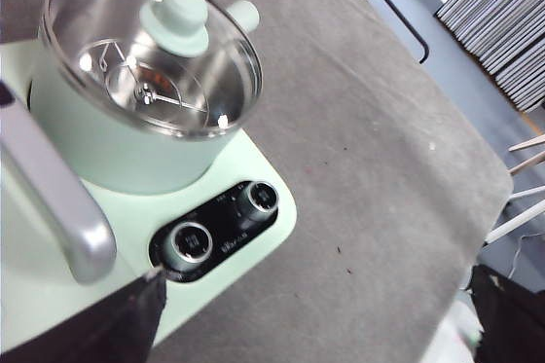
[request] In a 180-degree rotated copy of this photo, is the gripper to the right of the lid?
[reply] no
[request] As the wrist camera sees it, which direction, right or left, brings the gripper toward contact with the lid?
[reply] left
